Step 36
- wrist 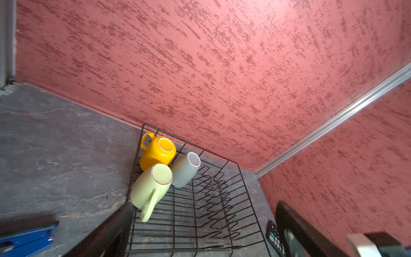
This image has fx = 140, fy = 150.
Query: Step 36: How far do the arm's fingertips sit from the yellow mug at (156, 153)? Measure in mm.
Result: 341 mm
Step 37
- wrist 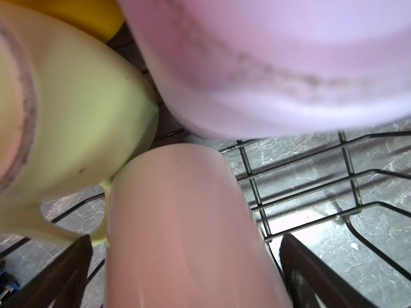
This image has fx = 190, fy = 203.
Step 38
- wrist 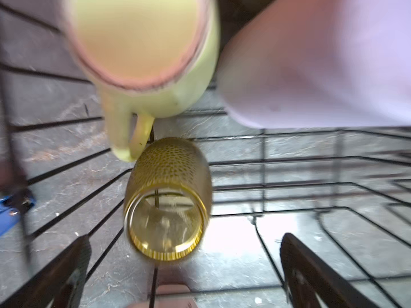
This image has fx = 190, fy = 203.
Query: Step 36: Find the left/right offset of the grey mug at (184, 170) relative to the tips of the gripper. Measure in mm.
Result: left: 55 mm
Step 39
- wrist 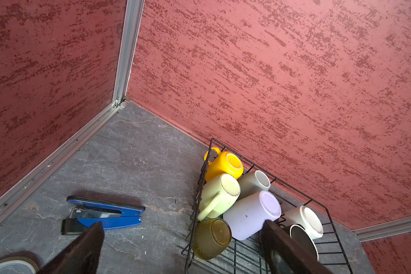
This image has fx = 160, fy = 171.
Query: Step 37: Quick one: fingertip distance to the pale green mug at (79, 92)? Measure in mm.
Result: 79 mm
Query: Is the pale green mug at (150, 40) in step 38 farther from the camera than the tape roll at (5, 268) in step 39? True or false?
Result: false
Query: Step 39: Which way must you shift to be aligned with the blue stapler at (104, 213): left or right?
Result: left
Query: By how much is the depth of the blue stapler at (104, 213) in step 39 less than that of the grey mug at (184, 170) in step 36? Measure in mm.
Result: 120 mm
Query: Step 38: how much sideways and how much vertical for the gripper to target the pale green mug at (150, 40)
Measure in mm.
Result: left: 12 mm / up: 85 mm
